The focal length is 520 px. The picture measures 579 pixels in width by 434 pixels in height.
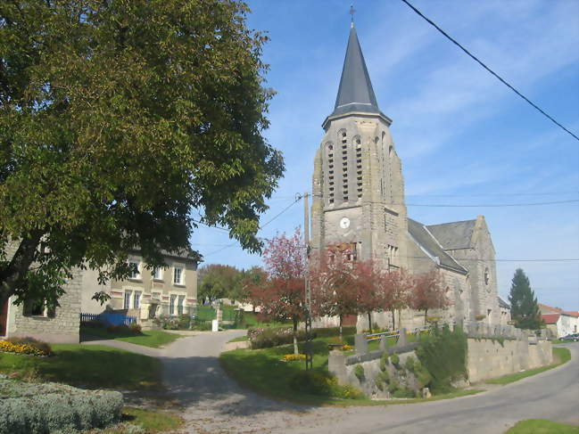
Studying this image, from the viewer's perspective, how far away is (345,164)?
45.0 metres

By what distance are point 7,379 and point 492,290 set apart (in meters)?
55.2

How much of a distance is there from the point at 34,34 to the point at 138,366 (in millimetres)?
14358

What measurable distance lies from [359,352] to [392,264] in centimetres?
2313

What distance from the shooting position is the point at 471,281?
182 ft

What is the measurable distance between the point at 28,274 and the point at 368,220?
3060 cm

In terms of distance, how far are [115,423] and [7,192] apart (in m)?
5.46

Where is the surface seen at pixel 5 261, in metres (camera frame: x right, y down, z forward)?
(-6.77, 1.07, 12.52)

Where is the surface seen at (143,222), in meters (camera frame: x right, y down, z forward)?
(-3.85, 0.14, 13.82)

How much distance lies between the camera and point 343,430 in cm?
1267

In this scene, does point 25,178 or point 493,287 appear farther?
point 493,287

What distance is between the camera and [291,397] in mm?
17594

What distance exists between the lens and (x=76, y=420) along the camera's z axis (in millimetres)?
10316

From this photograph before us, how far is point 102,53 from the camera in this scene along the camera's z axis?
11.0 metres

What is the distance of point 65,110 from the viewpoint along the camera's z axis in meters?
11.1

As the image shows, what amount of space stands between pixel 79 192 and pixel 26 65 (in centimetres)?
363

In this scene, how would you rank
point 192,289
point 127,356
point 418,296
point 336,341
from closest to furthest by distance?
point 127,356 < point 336,341 < point 418,296 < point 192,289

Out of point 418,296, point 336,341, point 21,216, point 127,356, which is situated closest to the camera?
point 21,216

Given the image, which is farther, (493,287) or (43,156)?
(493,287)

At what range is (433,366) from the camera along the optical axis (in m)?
27.9

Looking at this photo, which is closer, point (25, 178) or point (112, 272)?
point (25, 178)

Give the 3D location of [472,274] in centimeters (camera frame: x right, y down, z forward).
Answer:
(1933, 613, 5539)

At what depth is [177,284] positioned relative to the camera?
45509 millimetres
